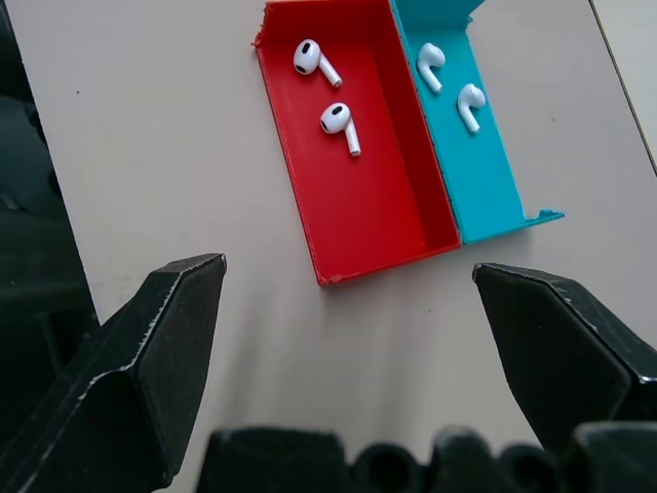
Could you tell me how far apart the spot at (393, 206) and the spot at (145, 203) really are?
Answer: 133 millimetres
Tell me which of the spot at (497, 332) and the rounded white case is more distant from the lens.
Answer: Rounded white case not found
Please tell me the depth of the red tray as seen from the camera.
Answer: 231 millimetres
